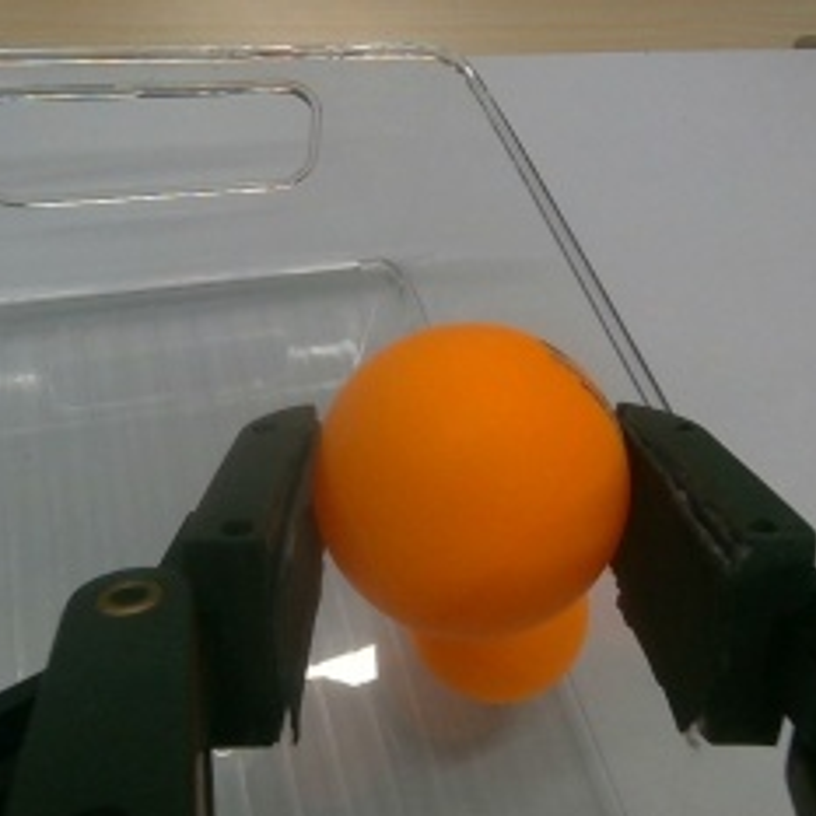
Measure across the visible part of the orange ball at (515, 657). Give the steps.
Real span: about 3.2 cm
Edges: (435, 673), (579, 645)
Span in the image = sqrt((579 - 435)^2 + (673 - 645)^2) = 147 px
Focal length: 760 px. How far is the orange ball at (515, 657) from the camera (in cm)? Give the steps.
Distance from the camera = focal length * real span / span in the image = 760 * 3.2 / 147 = 16.5 cm
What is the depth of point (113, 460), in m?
0.201
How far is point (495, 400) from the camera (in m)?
0.073
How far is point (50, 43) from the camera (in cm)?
31.8
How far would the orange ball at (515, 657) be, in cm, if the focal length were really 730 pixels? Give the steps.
Distance from the camera = focal length * real span / span in the image = 730 * 3.2 / 147 = 15.9 cm
